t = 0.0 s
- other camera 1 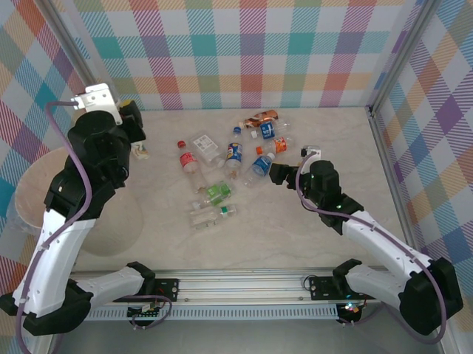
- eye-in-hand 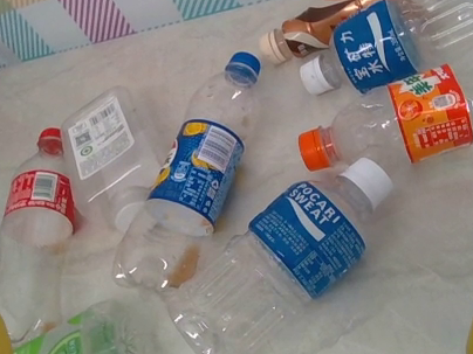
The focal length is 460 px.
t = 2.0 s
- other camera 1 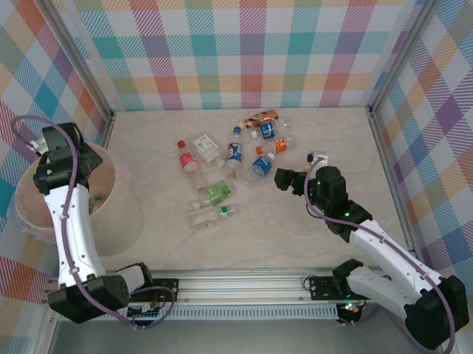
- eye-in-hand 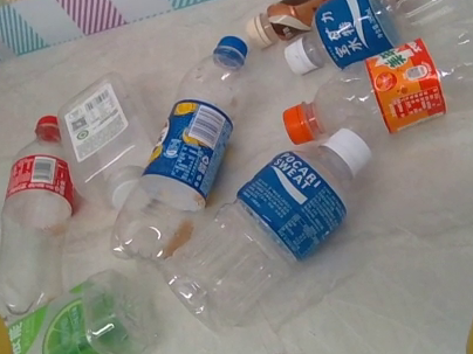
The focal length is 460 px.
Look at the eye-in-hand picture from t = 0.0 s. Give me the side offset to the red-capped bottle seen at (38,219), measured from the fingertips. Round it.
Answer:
17 centimeters to the left
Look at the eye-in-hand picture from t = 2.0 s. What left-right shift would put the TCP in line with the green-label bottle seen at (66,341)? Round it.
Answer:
11 centimeters to the left
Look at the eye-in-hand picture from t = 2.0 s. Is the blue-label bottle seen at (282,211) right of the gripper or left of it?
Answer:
Right
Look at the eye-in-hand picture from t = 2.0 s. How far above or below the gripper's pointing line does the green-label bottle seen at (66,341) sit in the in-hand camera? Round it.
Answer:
17 centimeters down
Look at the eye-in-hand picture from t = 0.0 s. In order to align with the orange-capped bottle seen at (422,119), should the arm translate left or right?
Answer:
Right
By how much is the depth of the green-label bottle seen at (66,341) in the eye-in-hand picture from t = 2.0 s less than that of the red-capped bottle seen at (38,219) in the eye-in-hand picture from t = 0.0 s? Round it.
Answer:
10 centimeters
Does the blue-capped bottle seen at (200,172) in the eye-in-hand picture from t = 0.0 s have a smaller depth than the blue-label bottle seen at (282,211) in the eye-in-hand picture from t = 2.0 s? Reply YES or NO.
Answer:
NO
